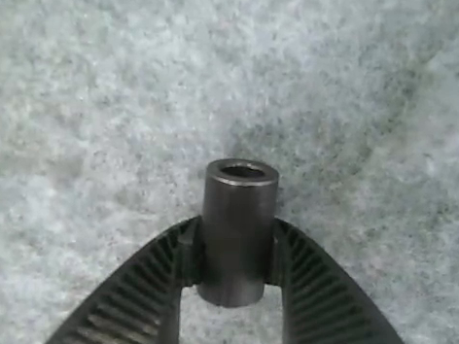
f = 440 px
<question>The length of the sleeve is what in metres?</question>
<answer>0.039 m</answer>
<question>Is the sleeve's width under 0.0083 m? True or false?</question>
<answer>false</answer>
